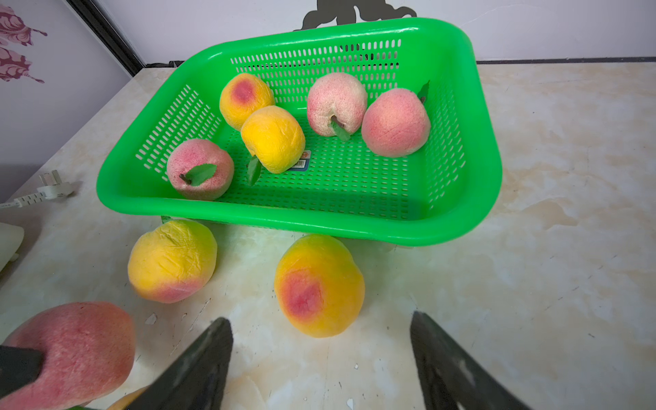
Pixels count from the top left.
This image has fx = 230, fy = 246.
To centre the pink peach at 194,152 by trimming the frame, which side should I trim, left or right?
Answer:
right
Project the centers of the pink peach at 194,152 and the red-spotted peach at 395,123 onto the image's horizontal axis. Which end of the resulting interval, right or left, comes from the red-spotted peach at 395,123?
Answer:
right
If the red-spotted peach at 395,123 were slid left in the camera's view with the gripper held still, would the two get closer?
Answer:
yes
